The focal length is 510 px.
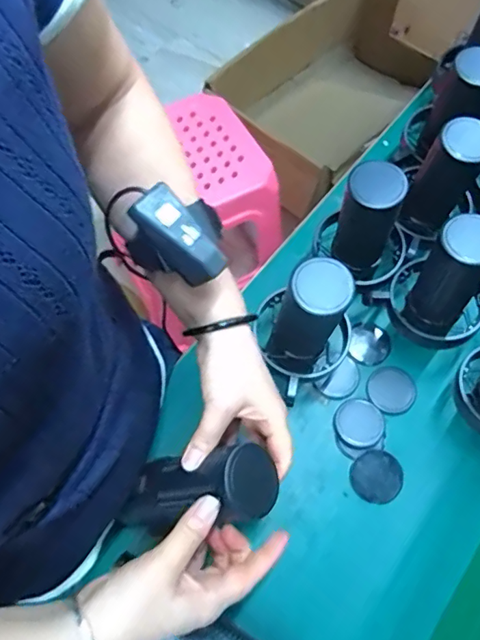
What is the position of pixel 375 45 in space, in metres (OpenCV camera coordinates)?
(0.418, -0.845, 1.568)

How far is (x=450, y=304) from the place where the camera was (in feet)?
1.818

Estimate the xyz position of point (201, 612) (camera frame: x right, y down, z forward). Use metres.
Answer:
(-0.025, 0.190, 0.330)

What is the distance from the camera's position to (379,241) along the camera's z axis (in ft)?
1.737

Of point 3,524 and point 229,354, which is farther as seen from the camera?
point 229,354

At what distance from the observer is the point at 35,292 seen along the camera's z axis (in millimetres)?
188

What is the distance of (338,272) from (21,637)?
332mm

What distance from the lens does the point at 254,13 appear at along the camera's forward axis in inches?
77.28

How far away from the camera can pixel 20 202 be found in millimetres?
180

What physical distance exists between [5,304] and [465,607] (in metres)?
0.655

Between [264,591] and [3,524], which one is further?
[264,591]

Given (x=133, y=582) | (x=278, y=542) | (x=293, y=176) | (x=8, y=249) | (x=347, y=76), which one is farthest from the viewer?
(x=347, y=76)

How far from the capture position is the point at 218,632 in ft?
1.363

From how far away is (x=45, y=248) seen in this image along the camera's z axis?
18.8 cm

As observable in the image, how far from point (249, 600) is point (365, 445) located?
18.3cm

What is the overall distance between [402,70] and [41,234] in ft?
5.376

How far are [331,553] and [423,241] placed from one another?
1.121 feet

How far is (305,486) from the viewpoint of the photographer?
19.93 inches

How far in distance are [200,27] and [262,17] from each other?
0.796 ft

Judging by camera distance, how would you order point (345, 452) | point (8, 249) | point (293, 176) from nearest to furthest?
point (8, 249) < point (345, 452) < point (293, 176)

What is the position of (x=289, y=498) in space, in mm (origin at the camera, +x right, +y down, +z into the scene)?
(49, 176, 501)

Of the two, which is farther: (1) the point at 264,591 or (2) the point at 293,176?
(2) the point at 293,176

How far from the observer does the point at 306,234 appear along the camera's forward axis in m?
0.623
